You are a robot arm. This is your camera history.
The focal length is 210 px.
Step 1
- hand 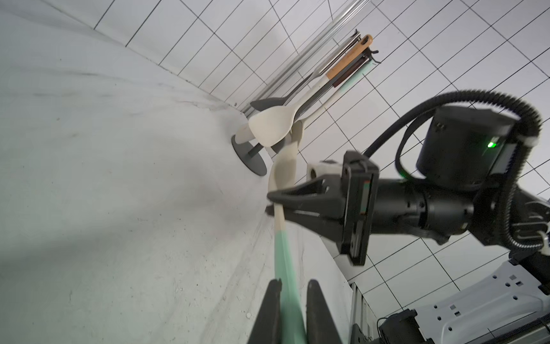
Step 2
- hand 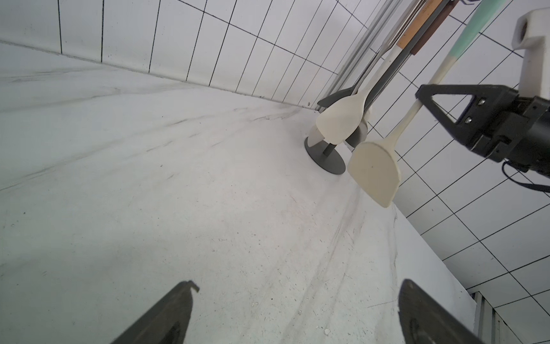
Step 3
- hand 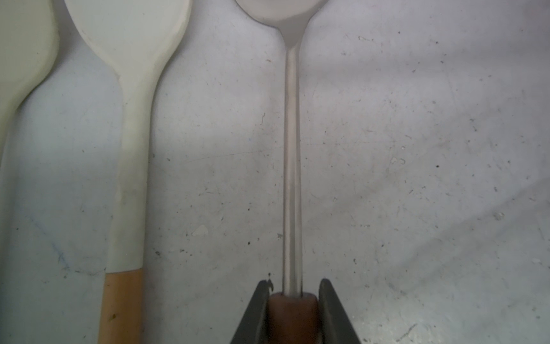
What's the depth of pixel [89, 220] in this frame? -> 13.5 cm
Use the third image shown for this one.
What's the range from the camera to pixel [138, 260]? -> 12.2 cm
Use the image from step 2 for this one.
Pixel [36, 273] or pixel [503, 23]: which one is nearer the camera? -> pixel [36, 273]
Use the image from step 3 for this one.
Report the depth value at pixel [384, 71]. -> 13.5 cm
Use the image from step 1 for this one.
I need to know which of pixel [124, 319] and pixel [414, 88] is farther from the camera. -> pixel [414, 88]
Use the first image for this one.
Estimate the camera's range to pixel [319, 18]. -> 72.1 cm
